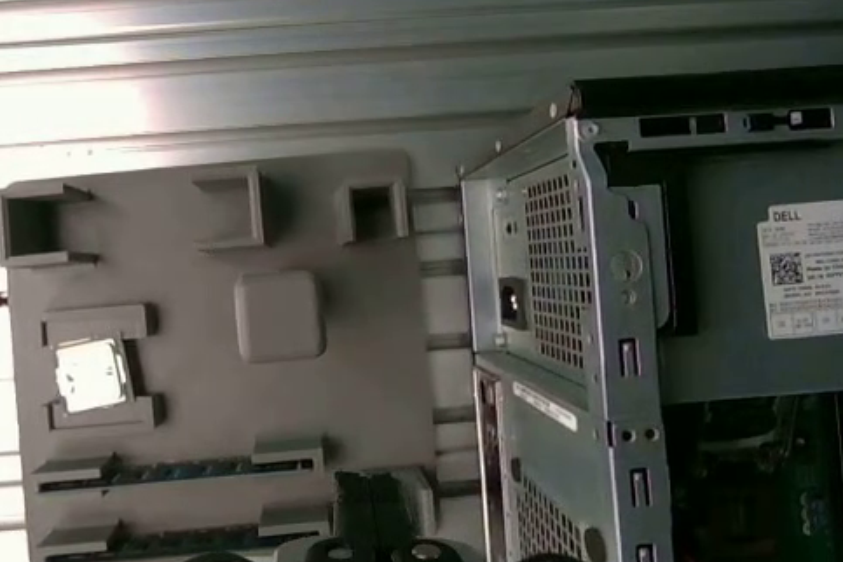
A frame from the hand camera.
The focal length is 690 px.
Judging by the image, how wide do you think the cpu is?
0.037 m
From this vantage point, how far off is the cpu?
0.352 m
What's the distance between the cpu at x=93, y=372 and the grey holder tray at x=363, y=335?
0.141 m
